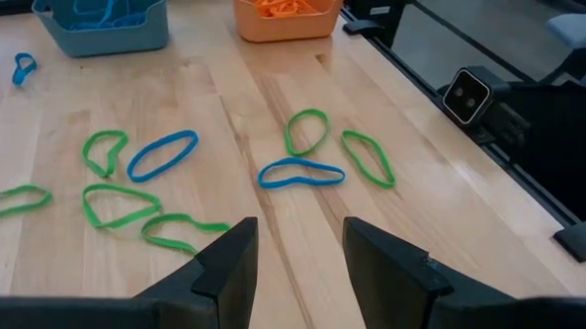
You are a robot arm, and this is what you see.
1. If the camera panned right, would the teal basket seen at (x=143, y=36)'s distance from the centre of the view grow?
yes
2. To get rid of the part of the teal basket seen at (x=143, y=36) with a single half-width crop, which side should I cut away, right or left?
left
